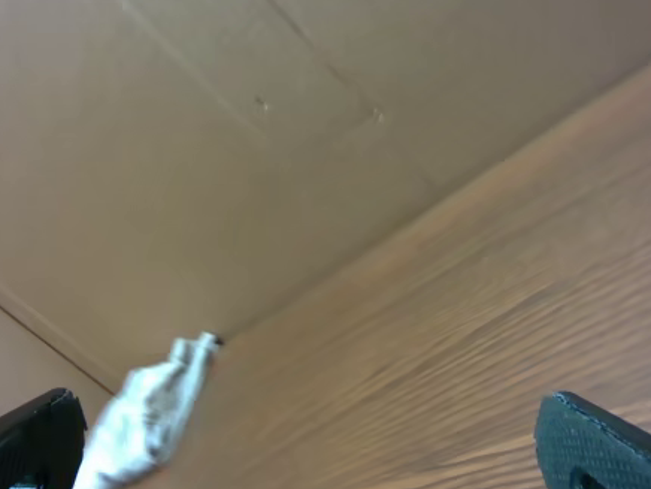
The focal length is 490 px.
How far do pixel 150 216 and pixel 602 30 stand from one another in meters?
0.654

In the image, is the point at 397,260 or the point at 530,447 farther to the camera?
the point at 397,260

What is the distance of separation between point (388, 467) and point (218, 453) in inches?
11.40

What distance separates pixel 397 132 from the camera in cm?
61.6

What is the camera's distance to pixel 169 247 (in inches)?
31.42

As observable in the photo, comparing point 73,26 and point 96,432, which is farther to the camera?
point 96,432

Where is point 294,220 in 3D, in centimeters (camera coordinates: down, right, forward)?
(-3.6, -4.6, 71.9)

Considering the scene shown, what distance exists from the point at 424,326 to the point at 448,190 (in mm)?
240

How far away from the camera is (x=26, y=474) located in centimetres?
7.7

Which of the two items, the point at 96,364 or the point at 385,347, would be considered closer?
the point at 385,347

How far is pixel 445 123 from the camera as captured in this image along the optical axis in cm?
59.8

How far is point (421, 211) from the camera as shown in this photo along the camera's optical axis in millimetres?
661

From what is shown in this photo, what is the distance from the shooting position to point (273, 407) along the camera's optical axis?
0.564 m

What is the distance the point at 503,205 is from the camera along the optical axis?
1.703ft

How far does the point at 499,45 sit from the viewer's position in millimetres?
541

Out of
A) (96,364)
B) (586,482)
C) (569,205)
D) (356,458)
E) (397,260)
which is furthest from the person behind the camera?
(96,364)

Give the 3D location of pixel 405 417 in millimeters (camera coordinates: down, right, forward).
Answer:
(139, 64, 393)

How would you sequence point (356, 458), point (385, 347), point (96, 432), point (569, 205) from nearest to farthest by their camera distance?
point (356, 458)
point (569, 205)
point (385, 347)
point (96, 432)

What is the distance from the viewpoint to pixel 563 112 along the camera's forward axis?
1.837 ft

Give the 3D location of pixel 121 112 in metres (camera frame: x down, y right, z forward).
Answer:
(-0.188, -0.292, 0.680)

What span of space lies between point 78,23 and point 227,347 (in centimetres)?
54.6

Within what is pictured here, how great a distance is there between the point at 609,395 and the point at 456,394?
0.373ft

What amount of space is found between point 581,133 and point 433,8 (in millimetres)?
208
